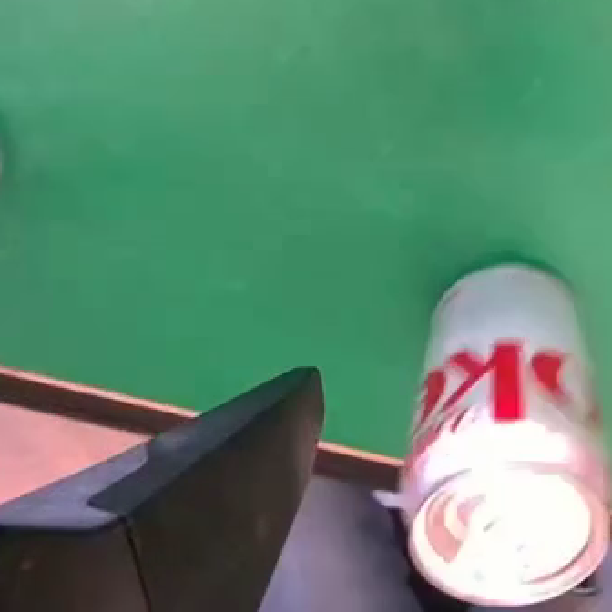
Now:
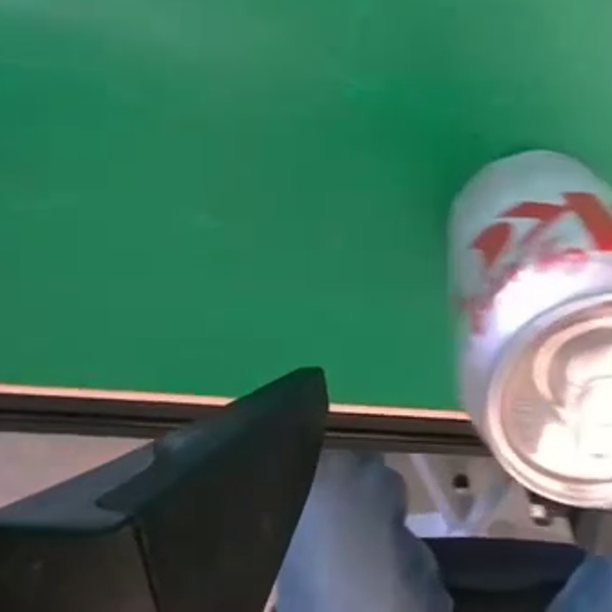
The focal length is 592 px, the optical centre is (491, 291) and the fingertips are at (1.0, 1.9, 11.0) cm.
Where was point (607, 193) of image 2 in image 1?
[549, 334]
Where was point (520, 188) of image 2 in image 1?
[469, 328]
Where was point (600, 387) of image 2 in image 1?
[504, 522]
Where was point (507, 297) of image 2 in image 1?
[433, 452]
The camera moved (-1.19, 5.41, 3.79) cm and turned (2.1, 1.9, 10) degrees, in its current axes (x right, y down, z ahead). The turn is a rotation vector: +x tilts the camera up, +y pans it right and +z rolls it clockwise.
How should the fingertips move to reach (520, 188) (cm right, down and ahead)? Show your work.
In image 1: (469, 328)
Lens distortion: small
Corrected for the turn = (469, 328) rotated by (-2.1, -1.9, -10) degrees = (458, 355)
Parallax in y = 355 − 188 = 167 px
Pixels from centre = 355 − 291 = 64 px
Depth = (focal length × move down − pixels from centre × move ahead) ÷ parallax = (592 × 5.41 − 64 × 3.79) ÷ 167 = (3202.72 − 242.56) ÷ 167 = 2960.16 ÷ 167 = 17.7 cm
Right of the camera = (x − centre x) × depth ÷ focal length = (520 − 491) × 17.7 ÷ 592 = 0.9 cm
Down from the camera = (y − centre y) × depth ÷ focal length = (188 − 291) × 17.7 ÷ 592 = -3.1 cm
Offset = (right, down, depth) − fingertips = (0.9, -3.1, 17.7) − (1.0, 1.9, 11.0) = (-0.1, -5.0, 6.7) cm
Between the fingers? no
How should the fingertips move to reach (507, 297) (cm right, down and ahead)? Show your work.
In image 1: (433, 452)
Lens distortion: small
Corrected for the turn = (433, 452) rotated by (-2.1, -1.9, -10) degrees = (444, 485)
Parallax in y = 485 − 297 = 188 px
Pixels from centre = 485 − 291 = 194 px
Depth = (focal length × move down − pixels from centre × move ahead) ÷ parallax = (592 × 5.41 − 194 × 3.79) ÷ 188 = (3202.72 − 735.26) ÷ 188 = 2467.46 ÷ 188 = 13.1 cm
Right of the camera = (x − centre x) × depth ÷ focal length = (507 − 491) × 13.1 ÷ 592 = 0.4 cm
Down from the camera = (y − centre y) × depth ÷ focal length = (297 − 291) × 13.1 ÷ 592 = 0.1 cm
Offset = (right, down, depth) − fingertips = (0.4, 0.1, 13.1) − (1.0, 1.9, 11.0) = (-0.6, -1.8, 2.1) cm
Between the fingers? no
